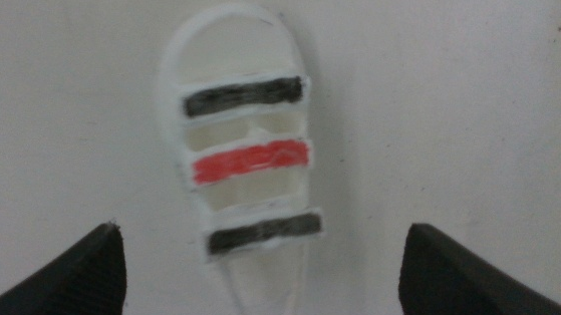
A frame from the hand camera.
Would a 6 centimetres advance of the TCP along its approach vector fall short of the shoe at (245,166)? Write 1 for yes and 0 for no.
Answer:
0
